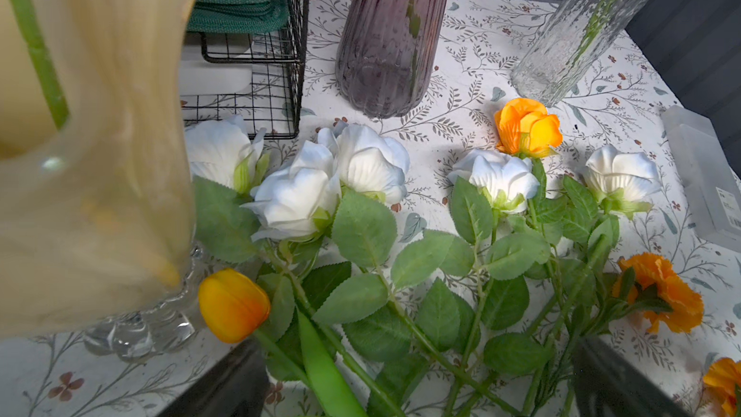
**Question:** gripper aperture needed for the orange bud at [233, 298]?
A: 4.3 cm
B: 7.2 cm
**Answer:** A: 4.3 cm

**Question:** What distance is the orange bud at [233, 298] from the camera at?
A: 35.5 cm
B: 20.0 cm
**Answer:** B: 20.0 cm

